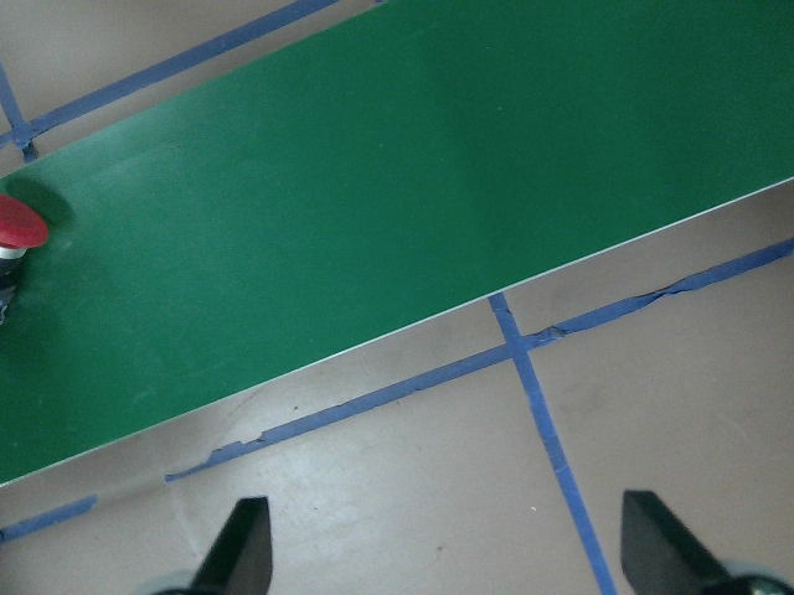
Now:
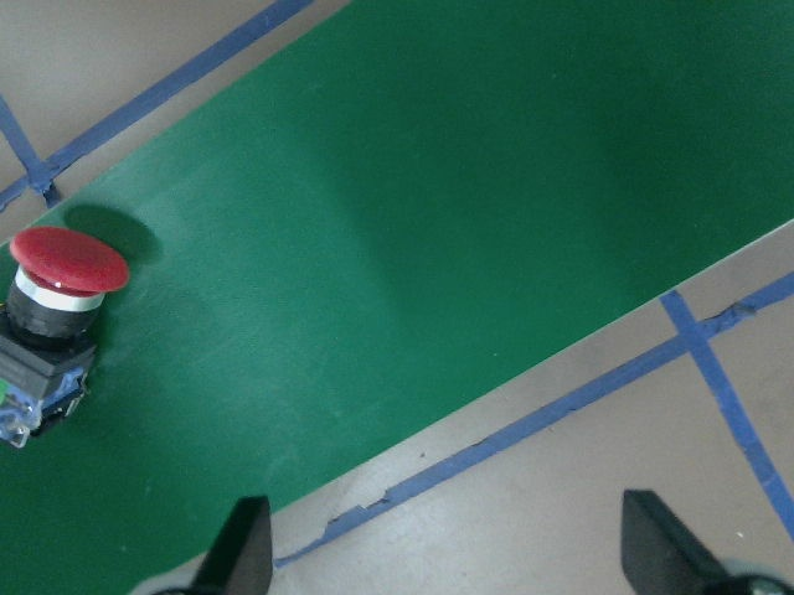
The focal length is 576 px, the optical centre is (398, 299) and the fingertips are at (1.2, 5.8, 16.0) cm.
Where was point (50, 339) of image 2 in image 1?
out of view
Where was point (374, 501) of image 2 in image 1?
[251, 439]
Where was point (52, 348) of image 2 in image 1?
out of view
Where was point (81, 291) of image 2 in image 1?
[7, 244]
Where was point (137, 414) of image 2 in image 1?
[40, 343]
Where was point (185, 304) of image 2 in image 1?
[88, 266]
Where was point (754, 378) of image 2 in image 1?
[559, 386]
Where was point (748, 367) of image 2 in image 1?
[555, 377]
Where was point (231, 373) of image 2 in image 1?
[116, 324]
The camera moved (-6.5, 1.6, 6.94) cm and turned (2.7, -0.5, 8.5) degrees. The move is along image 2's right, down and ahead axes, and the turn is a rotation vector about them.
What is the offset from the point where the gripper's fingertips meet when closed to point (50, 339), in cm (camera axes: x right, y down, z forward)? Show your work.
In image 1: out of view, so can't triangulate
Depth by eye ≈ 22.4 cm
Right of the camera = (x - centre x) · depth / focal length = (50 - 398) · 22.4 / 576 = -13.5 cm
Down from the camera = (y - centre y) · depth / focal length = (339 - 299) · 22.4 / 576 = 1.6 cm
Offset = (right, down, depth) - fingertips = (-13.5, 1.6, 22.4) - (1.2, 5.8, 16.0) = (-14.7, -4.2, 6.4) cm
Between the fingers? no
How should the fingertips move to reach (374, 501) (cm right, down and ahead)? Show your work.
In image 1: (251, 439)
Lens distortion: small
Without the rotation = (251, 439) rotated by (-2.7, 0.5, -8.5) degrees = (279, 488)
Disparity in x = 279 - 374 = -95 px
Pixels from centre = 279 - 398 = -119 px
Depth = (focal length · move right - pixels from centre · move ahead) / disparity = (576 · (-6.5) - (-119) · 6.94) / (-95) = (-3744 - (-825.86)) / (-95) = -2918.14 / (-95) = 30.7 cm
Right of the camera = (x - centre x) · depth / focal length = (374 - 398) · 30.7 / 576 = -1.3 cm
Down from the camera = (y - centre y) · depth / focal length = (501 - 299) · 30.7 / 576 = 10.8 cm
Offset = (right, down, depth) - fingertips = (-1.3, 10.8, 30.7) - (1.2, 5.8, 16.0) = (-2.5, 5.0, 14.7) cm
Between the fingers? no
